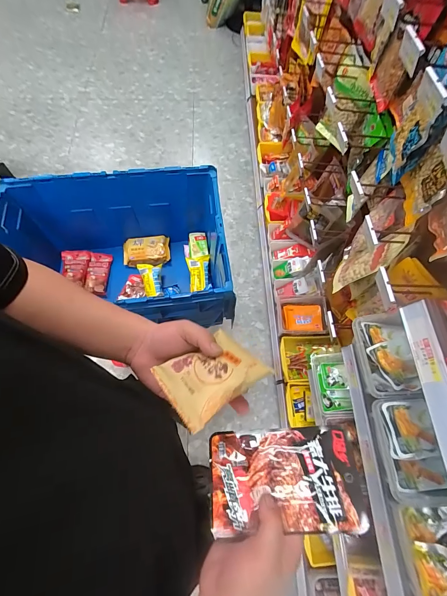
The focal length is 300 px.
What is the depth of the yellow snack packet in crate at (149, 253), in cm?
101.7
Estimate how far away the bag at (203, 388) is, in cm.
32.5
